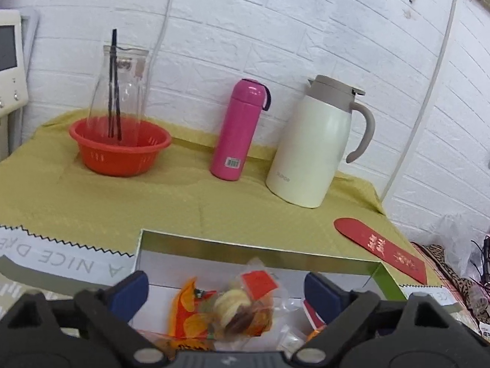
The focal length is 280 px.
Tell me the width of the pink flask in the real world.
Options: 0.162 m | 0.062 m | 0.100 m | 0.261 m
0.062 m
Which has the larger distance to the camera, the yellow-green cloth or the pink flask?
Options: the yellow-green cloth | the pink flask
the pink flask
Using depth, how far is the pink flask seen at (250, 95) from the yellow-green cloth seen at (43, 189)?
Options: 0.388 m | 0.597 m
0.388 m
